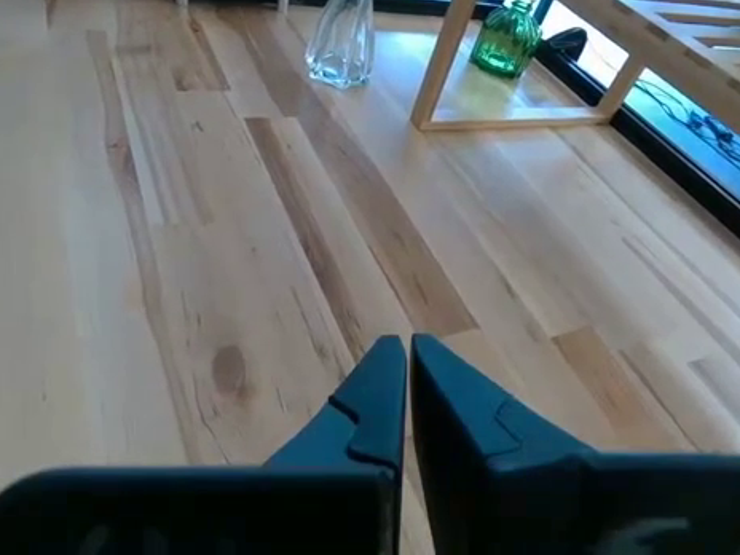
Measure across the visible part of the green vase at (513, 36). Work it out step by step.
Real span ≈ 6.3 cm
Endpoints: (484, 25), (536, 46)
Span in the image = √((536 − 484)² + (46 − 25)²) = 56 px
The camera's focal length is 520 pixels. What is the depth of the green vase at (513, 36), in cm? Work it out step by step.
Depth = focal length × real span / span in the image = 520 × 6.3 / 56 = 58.5 cm
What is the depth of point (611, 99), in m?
0.552
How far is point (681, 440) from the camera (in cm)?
29.8
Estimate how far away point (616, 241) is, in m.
0.420
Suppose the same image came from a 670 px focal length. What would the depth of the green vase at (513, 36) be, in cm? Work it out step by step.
Depth = focal length × real span / span in the image = 670 × 6.3 / 56 = 75.4 cm
